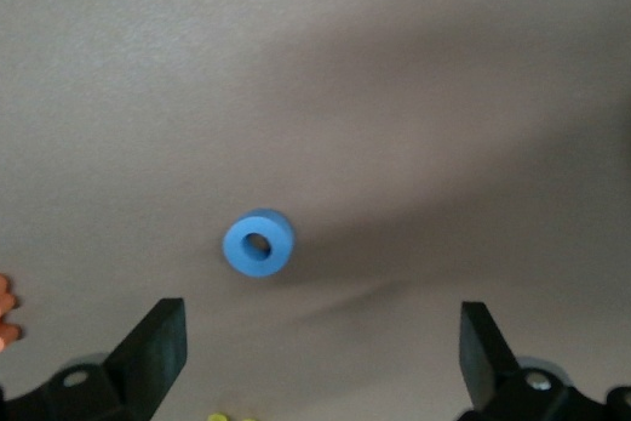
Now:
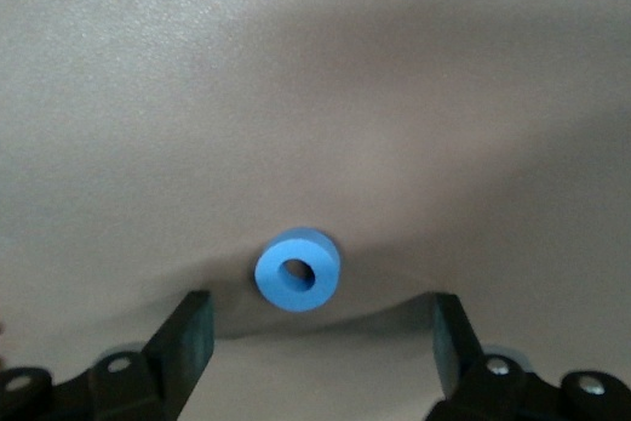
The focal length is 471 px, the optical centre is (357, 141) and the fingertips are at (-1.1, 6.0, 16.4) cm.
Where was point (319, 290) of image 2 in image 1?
[275, 259]
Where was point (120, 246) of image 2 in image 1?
[115, 229]
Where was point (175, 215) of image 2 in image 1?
[158, 202]
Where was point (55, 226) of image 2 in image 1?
[62, 214]
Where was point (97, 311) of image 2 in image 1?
[97, 285]
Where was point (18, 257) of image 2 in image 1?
[34, 241]
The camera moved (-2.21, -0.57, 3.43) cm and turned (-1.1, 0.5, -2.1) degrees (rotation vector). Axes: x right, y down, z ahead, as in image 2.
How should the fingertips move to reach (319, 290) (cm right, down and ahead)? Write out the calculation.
In image 1: (275, 259)
Lens distortion: small
With the camera's turn undone = (275, 259) rotated by (1.1, -0.5, 2.1) degrees = (267, 246)
Disparity in x = 267 - 319 = -52 px
Pixels from centre = 267 - 357 = -90 px
Depth = (focal length * move right - pixels from centre * move ahead) / disparity = (471 * (-2.21) - (-90) * 3.43) / (-52) = (-1040.91 - (-308.7)) / (-52) = -732.21 / (-52) = 14.1 cm
Right of the camera = (x - centre x) * depth / focal length = (319 - 357) * 14.1 / 471 = -1.1 cm
Down from the camera = (y - centre y) * depth / focal length = (290 - 141) * 14.1 / 471 = 4.5 cm
Offset = (right, down, depth) - fingertips = (-1.1, 4.5, 14.1) - (-1.1, 6.0, 16.4) = (0.0, -1.5, -2.3) cm
Would the fingertips close on that exact spot? maybe
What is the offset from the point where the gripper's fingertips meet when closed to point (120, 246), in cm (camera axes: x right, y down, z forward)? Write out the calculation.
In image 1: (115, 229)
Lens distortion: small
With the camera's turn undone = (115, 229) rotated by (1.1, -0.5, 2.1) degrees = (108, 211)
Disparity in y = 211 - 246 = -35 px
Pixels from centre = 211 - 141 = 70 px
Depth = (focal length * move down - pixels from centre * move ahead) / disparity = (471 * (-0.57) - 70 * 3.43) / (-35) = (-268.47 - 240.1) / (-35) = -508.57 / (-35) = 14.5 cm
Right of the camera = (x - centre x) * depth / focal length = (120 - 357) * 14.5 / 471 = -7.3 cm
Down from the camera = (y - centre y) * depth / focal length = (246 - 141) * 14.5 / 471 = 3.2 cm
Offset = (right, down, depth) - fingertips = (-7.3, 3.2, 14.5) - (-1.1, 6.0, 16.4) = (-6.2, -2.8, -1.9) cm
Would the fingertips close on that exact spot? no
